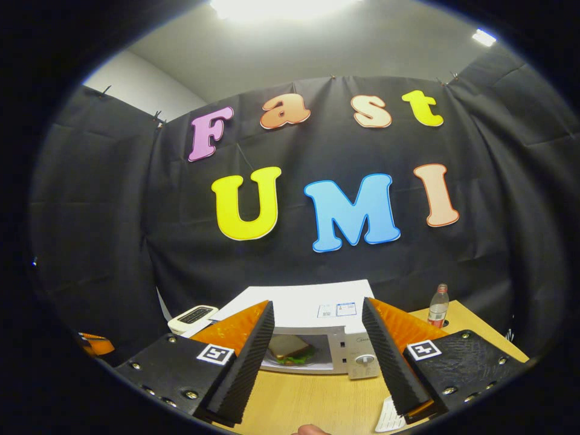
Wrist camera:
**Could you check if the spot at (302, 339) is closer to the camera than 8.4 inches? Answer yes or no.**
no

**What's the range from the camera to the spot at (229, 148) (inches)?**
33.3 inches

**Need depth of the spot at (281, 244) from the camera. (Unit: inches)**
30.8 inches

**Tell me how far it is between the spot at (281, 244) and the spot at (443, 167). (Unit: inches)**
32.2 inches

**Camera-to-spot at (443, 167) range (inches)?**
24.7 inches

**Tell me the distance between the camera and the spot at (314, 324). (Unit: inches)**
13.6 inches

